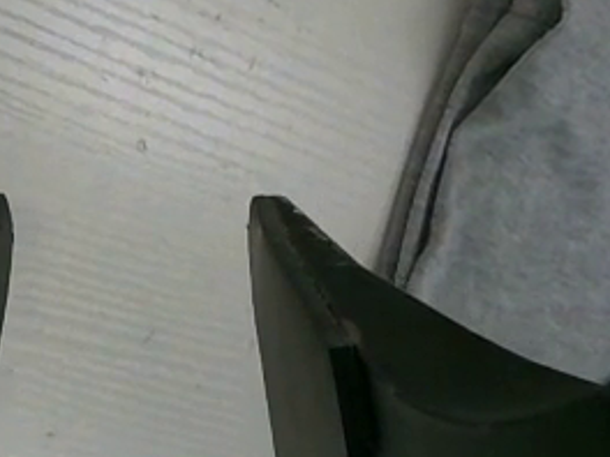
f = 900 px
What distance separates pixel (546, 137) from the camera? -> Roughly 0.260 m.
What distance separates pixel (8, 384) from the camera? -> Roughly 0.196 m.
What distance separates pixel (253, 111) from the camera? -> Roughly 0.224 m.
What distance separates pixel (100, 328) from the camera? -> Roughly 0.207 m.
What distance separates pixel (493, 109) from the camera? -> Roughly 0.253 m.
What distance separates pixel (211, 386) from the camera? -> Roughly 0.228 m.
